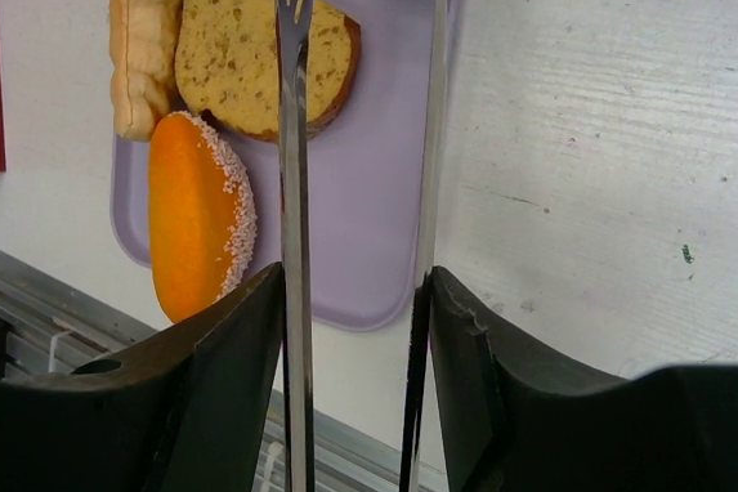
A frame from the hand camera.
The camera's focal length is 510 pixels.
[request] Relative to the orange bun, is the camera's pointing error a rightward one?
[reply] Yes.
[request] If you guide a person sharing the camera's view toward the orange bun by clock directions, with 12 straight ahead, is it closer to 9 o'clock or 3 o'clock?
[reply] 9 o'clock.
